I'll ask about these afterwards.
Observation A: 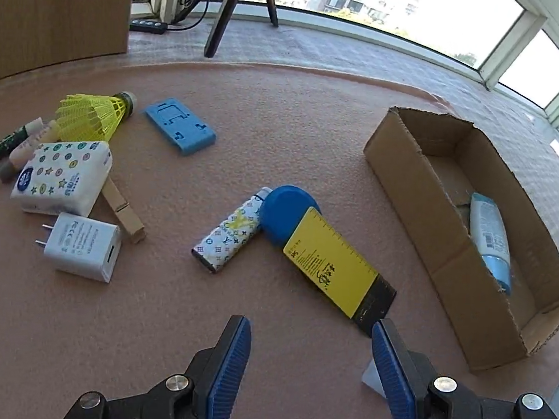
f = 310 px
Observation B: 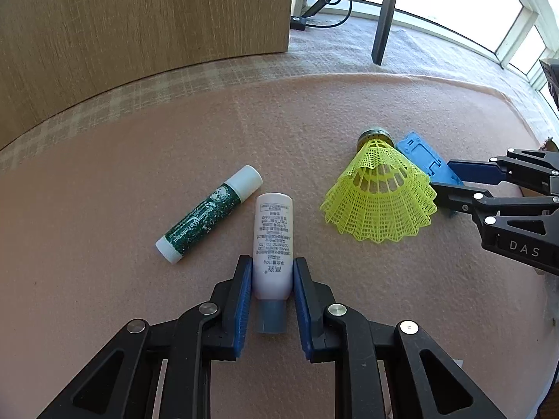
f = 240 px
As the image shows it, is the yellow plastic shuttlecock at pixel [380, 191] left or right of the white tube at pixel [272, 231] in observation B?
right
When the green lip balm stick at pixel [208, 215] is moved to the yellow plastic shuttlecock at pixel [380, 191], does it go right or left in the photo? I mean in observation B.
right
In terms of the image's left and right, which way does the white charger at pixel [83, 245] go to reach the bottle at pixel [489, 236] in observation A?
right
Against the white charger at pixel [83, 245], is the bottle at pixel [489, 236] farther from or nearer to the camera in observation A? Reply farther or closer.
farther
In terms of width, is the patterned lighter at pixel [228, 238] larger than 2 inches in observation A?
No.
